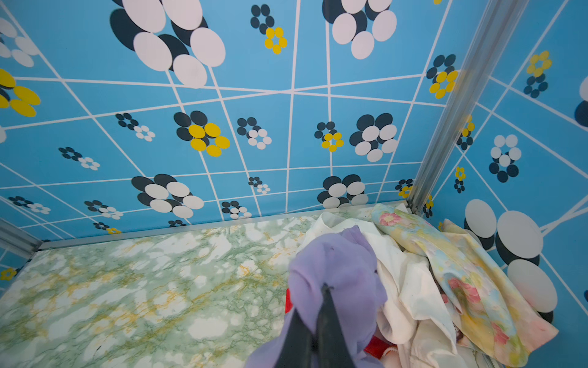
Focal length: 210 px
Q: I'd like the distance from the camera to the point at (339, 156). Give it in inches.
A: 20.9 in
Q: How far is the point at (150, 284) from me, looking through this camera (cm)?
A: 51.5 cm
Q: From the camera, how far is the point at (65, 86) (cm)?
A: 36.6 cm
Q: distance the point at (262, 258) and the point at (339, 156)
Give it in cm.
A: 32.5 cm
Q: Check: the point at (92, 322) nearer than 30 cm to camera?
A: no
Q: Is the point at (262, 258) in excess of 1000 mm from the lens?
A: no
